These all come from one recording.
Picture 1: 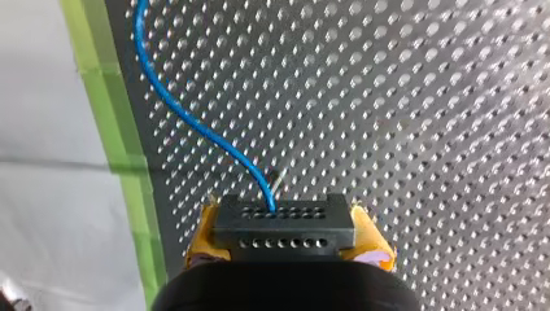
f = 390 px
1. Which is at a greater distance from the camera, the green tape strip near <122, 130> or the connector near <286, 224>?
green tape strip
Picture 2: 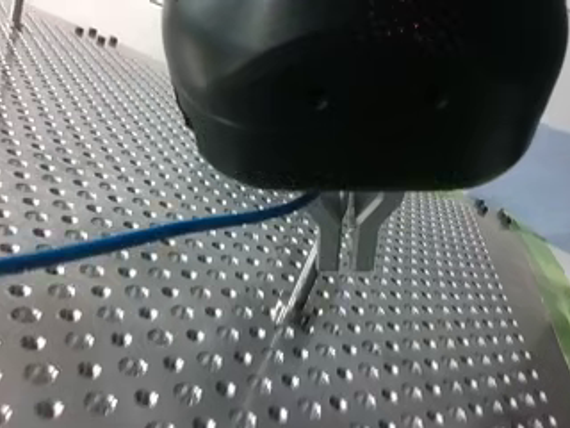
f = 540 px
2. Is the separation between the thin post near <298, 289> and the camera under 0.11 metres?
No
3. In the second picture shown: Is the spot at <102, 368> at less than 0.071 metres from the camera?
No
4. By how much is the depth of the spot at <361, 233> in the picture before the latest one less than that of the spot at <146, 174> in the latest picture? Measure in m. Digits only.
0.223
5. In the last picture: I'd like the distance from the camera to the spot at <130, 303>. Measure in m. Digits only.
0.211
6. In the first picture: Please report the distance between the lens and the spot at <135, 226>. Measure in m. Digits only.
0.488
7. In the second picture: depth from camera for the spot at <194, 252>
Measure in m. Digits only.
0.269
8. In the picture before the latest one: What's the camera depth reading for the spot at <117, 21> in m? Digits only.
0.376
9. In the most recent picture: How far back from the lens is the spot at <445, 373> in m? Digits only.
0.251
